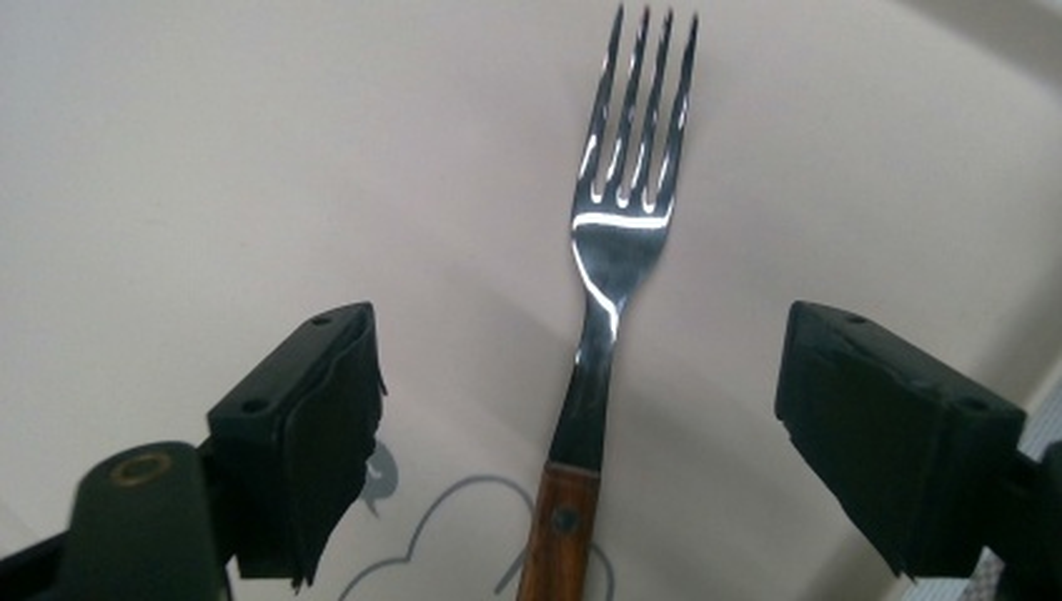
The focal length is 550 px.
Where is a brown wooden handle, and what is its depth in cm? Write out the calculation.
Position in the image: (564, 507)
Edge pixels: (531, 530), (590, 540)
Span in pixels = √((590 - 531)² + (540 - 530)²) = 60 px
Actual span ≈ 1.4 cm
Distance from the camera = focal length × actual span / span in pixels = 550 × 1.4 / 60 = 12.8 cm
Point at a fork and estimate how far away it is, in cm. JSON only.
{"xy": [622, 219], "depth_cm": 14.0}
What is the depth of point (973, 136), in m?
0.134
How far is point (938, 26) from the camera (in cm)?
13.5
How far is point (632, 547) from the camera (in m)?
0.131
